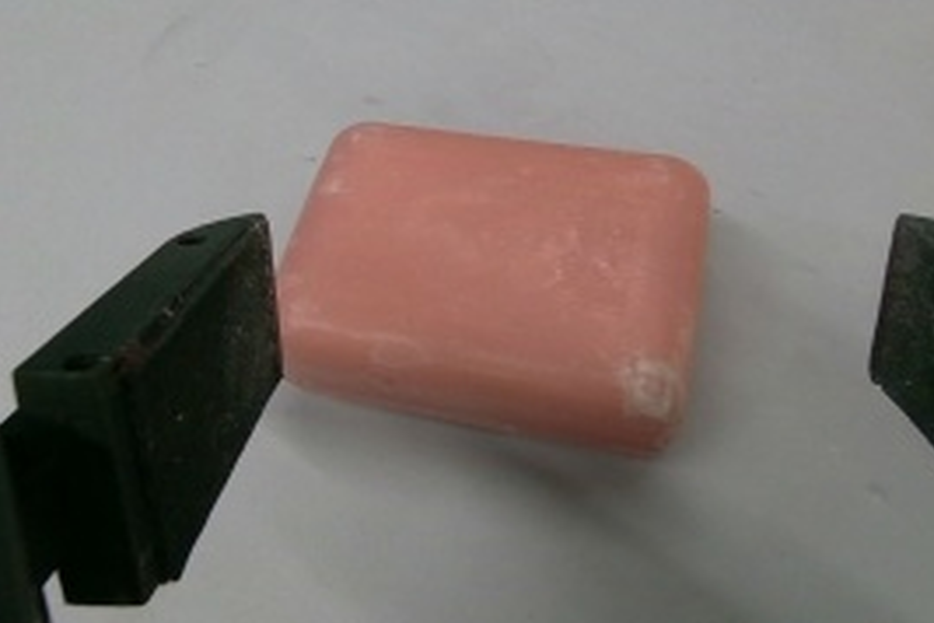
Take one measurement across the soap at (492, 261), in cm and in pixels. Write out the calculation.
Real size: about 5.5 cm
Opposite edges: (470, 425), (510, 137)
Size in pixels = sqrt((510 - 470)^2 + (425 - 137)^2) = 291 px
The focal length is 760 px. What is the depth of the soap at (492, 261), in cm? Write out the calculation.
Depth = focal length * real size / size in pixels = 760 * 5.5 / 291 = 14.4 cm
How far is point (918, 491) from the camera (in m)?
0.133
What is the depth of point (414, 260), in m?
0.136
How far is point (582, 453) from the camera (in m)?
0.143
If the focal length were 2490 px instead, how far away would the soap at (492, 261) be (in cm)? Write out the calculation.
Depth = focal length * real size / size in pixels = 2490 * 5.5 / 291 = 47.1 cm
